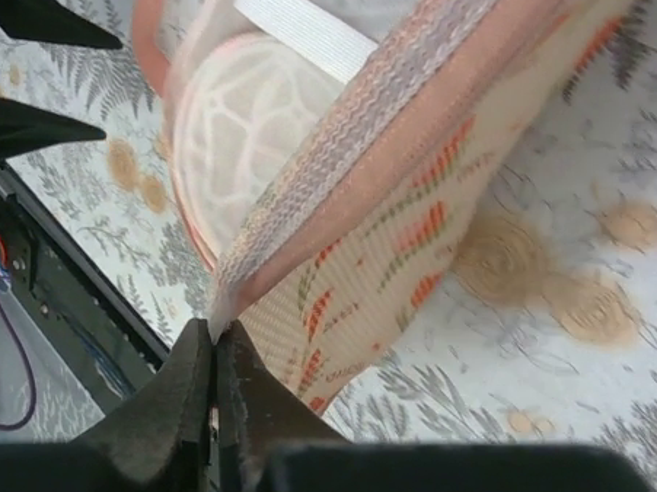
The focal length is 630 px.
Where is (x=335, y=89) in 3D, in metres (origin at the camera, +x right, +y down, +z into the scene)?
(0.002, -0.071, 0.290)

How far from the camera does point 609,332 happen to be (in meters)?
0.269

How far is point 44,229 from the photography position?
59.3cm

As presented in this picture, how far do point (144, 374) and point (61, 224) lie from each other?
0.168m

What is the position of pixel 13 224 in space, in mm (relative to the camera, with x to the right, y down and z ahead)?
(-320, -22, 599)

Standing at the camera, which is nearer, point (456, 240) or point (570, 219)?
point (570, 219)

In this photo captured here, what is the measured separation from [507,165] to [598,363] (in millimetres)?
88

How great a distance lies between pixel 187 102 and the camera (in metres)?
0.350

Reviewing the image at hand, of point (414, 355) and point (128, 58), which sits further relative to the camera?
point (128, 58)

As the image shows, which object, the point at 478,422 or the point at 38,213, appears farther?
the point at 38,213

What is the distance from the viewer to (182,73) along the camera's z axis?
1.159ft

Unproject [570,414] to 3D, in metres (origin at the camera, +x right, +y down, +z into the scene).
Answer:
(0.102, 0.072, 0.290)

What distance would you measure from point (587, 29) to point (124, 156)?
0.327m

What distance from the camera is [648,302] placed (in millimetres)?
257

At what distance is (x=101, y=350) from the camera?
56.4 centimetres

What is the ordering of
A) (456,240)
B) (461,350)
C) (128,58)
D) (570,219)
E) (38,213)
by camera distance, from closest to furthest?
(570,219)
(456,240)
(461,350)
(128,58)
(38,213)

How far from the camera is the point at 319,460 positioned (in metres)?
0.034

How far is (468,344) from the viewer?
312 mm

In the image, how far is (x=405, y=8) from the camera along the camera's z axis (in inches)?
10.49

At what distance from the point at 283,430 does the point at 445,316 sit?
0.241 metres

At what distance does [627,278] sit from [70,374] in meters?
0.543

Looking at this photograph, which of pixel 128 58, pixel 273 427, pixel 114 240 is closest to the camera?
pixel 273 427

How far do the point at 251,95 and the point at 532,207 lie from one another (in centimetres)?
14.4
